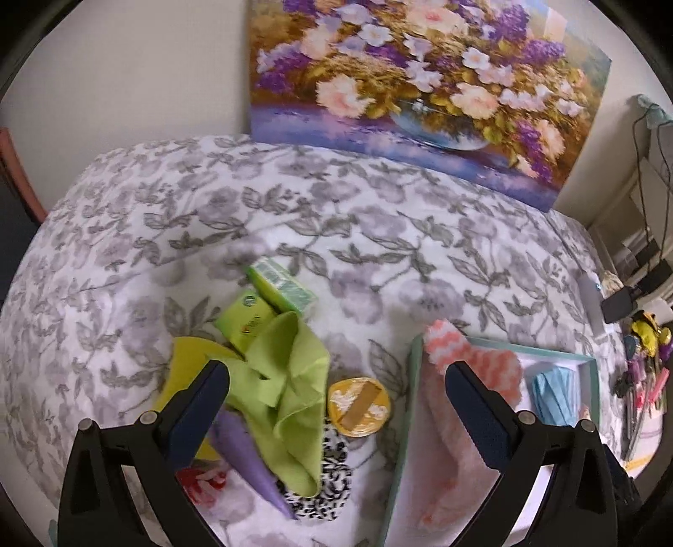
Question: Work out whether the surface at (337, 162) or the surface at (164, 304) is the more distant one.
Answer: The surface at (337, 162)

Question: Depth to the surface at (537, 248), please. Report lengths in mm. No need to be exact.
Answer: 326 mm

Question: Of the surface at (401, 384) and the surface at (168, 170), which one is farther from the camera?
Answer: The surface at (168, 170)

